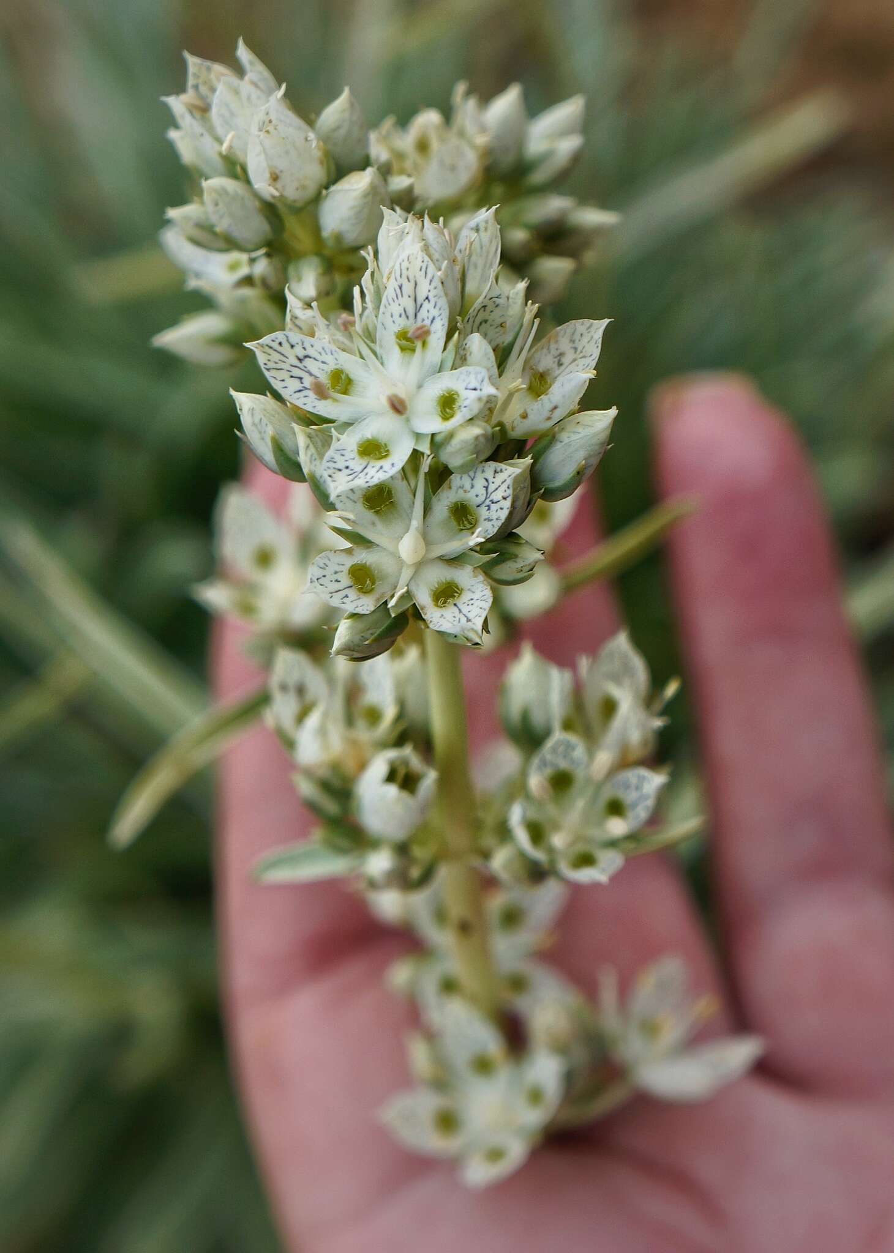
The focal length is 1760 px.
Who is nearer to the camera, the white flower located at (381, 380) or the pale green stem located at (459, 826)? The white flower.
